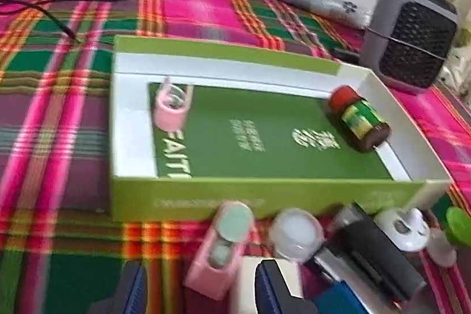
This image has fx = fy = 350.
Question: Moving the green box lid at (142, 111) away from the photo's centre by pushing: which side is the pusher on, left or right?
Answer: Right

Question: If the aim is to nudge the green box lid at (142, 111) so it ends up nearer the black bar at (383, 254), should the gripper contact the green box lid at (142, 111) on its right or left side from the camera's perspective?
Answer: Left

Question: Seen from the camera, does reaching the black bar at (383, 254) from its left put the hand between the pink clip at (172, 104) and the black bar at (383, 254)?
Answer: Yes

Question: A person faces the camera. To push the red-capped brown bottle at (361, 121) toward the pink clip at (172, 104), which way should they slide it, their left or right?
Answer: Right

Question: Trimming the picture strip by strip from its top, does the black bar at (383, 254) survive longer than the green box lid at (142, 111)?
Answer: Yes

